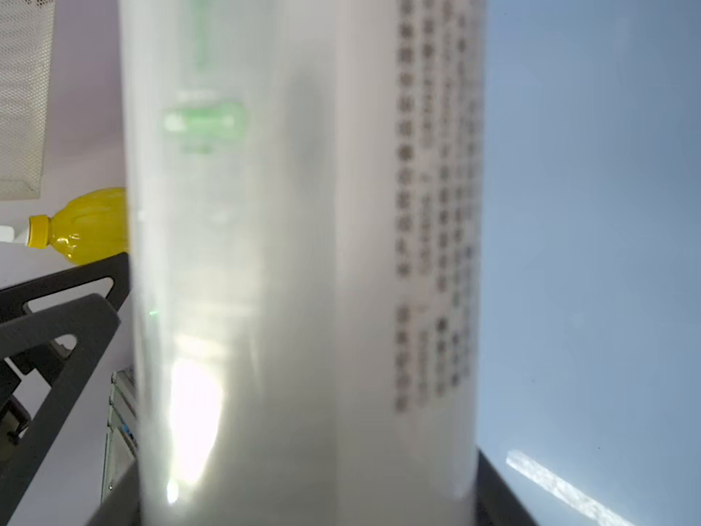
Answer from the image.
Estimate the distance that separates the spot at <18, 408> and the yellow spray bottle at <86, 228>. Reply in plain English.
Approximately 324mm.
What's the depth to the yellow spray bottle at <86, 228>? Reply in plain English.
Roughly 466mm.
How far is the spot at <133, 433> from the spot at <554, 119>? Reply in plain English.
About 593mm apart.
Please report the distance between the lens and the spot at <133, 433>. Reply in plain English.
About 616mm from the camera.
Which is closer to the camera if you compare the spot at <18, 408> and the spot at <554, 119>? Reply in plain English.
Going with the spot at <18, 408>.
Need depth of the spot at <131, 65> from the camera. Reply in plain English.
Somewhere near 57mm.
